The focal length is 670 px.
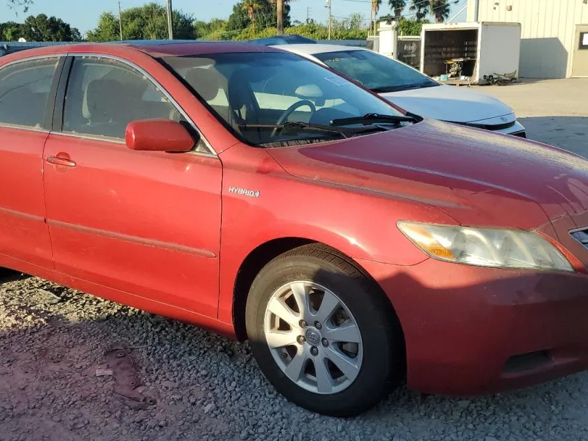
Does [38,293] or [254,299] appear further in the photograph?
[38,293]

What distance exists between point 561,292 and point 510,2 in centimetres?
3713

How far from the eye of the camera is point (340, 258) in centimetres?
284

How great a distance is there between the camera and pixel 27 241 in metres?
3.99

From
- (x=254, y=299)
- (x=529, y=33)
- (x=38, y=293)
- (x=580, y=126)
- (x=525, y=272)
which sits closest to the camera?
(x=525, y=272)

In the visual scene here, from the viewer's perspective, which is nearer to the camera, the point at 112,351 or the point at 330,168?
the point at 330,168

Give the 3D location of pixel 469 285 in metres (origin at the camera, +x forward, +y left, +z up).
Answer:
(2.60, -0.67, -0.25)

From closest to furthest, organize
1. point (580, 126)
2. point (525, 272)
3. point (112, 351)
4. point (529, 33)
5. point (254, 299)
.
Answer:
point (525, 272) → point (254, 299) → point (112, 351) → point (580, 126) → point (529, 33)

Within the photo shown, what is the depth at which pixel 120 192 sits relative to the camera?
135 inches

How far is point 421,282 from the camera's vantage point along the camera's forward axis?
264 centimetres

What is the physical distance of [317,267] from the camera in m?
2.85

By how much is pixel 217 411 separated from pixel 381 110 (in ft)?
6.72

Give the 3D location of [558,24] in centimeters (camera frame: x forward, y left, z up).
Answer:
(3448, -1327, 991)

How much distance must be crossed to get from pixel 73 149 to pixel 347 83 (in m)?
1.79

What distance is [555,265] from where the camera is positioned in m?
2.66

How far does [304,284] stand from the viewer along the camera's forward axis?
2923 mm

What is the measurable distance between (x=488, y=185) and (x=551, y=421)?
1.09 m

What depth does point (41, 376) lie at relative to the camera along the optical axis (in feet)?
11.0

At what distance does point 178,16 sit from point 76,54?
68017mm

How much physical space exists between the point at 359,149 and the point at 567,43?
34.8 metres

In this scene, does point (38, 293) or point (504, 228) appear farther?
point (38, 293)

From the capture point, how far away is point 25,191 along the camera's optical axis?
388cm

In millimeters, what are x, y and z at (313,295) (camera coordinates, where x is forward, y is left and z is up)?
(2941, -83, -332)
